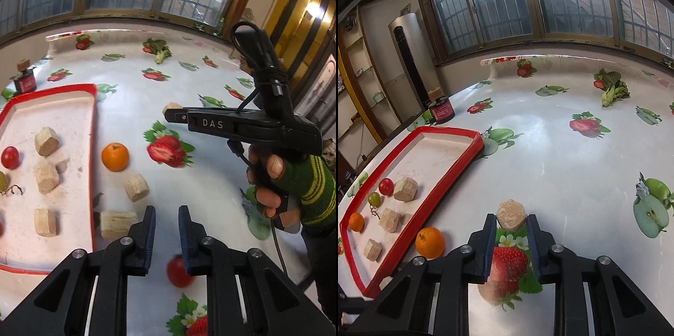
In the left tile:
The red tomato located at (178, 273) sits 14 cm from the camera.
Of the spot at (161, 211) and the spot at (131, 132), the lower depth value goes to the spot at (161, 211).
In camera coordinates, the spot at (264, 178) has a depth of 15 cm.
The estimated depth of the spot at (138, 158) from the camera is 22 cm.
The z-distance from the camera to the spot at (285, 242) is 19 cm.
